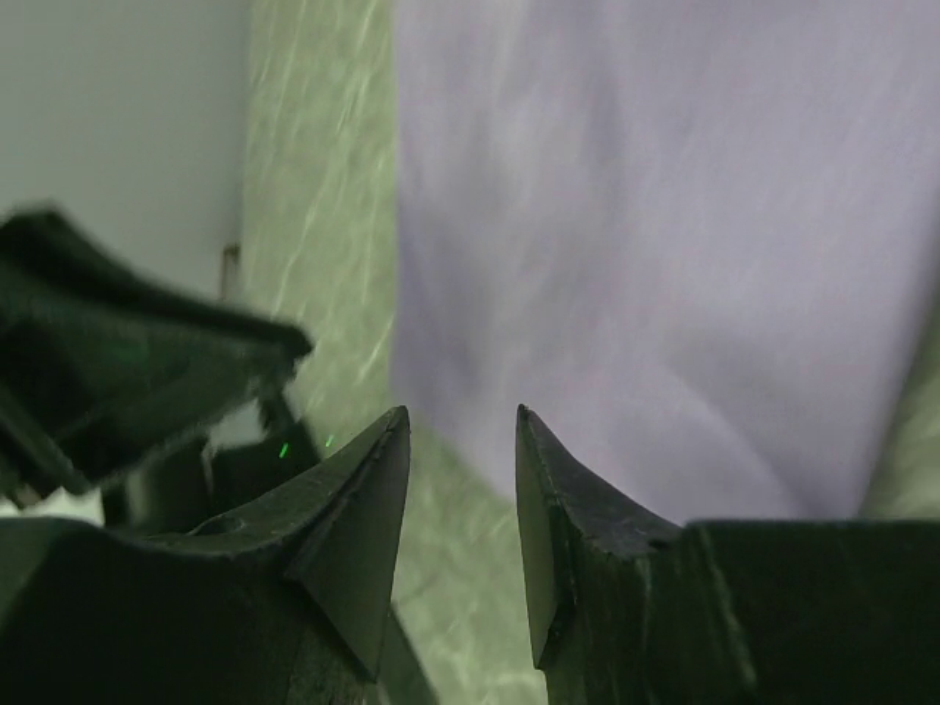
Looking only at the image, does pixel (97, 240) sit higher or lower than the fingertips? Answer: Higher.
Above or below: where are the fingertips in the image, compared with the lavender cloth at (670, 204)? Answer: Below.
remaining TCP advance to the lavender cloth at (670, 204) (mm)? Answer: 65 millimetres.
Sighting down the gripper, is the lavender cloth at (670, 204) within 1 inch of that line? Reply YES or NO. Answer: NO.
